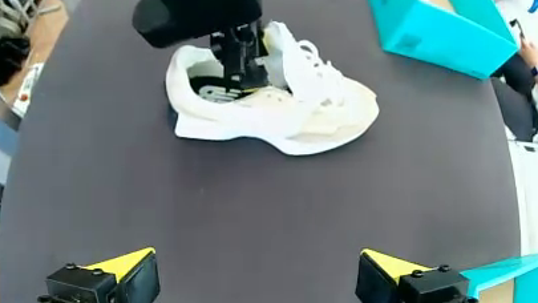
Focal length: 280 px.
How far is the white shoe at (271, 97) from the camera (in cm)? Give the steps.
Physical size ≈ 14.1 cm
Opposite edges: (264, 140), (283, 26)
Apparent size = √((283 - 264)² + (140 - 26)²) = 116 px
Distance = focal length · physical size / apparent size = 280 · 14.1 / 116 = 34.0 cm
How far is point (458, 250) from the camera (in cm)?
35.7
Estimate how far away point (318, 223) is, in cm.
35.6
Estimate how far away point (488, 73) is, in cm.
46.4
